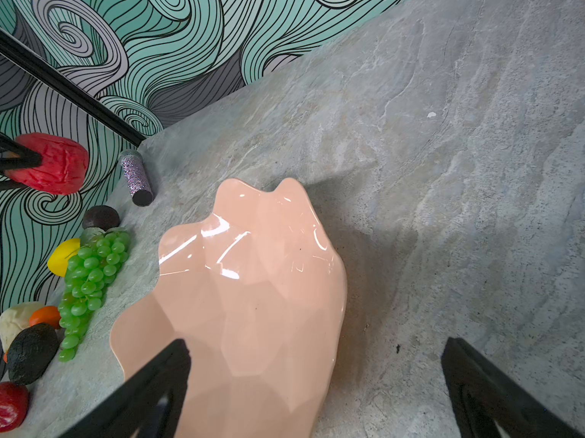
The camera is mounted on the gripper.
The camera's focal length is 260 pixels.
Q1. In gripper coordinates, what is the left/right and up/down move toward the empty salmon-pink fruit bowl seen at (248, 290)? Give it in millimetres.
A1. Left: 69 millimetres, down: 111 millimetres.

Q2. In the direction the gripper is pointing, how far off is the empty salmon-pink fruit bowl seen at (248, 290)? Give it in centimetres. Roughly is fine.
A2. 15 centimetres.

